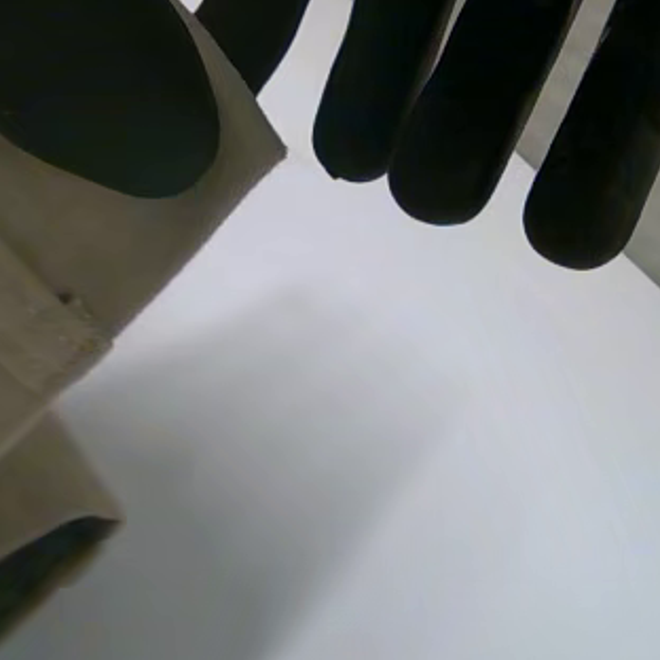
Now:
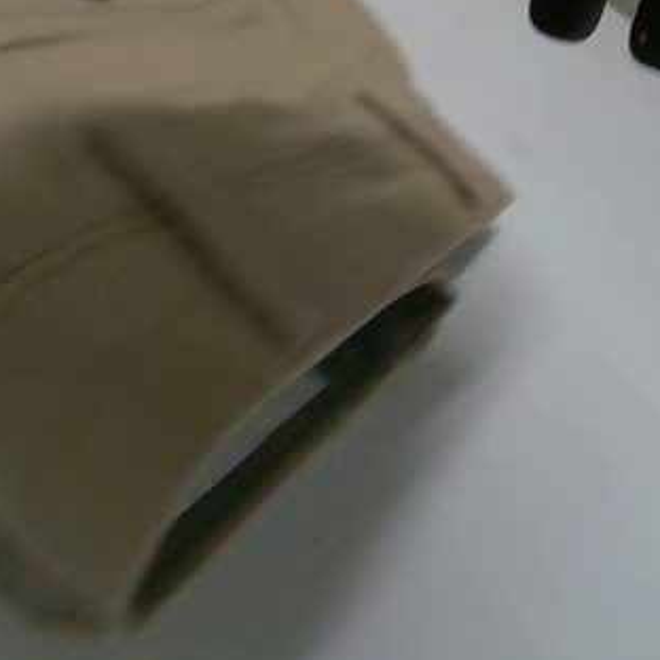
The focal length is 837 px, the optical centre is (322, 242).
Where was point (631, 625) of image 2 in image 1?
out of view
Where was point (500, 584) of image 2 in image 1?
out of view
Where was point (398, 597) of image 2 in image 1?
out of view
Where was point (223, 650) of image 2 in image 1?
out of view
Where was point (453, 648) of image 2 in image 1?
out of view
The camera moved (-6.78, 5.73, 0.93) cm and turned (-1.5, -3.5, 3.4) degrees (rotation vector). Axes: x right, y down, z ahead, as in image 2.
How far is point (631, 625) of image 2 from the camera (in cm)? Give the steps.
Match in image 1: out of view, so can't triangulate
Depth ≈ 28.5 cm
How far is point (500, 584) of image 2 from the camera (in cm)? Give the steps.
Match in image 1: out of view, so can't triangulate
Depth ≈ 27.5 cm
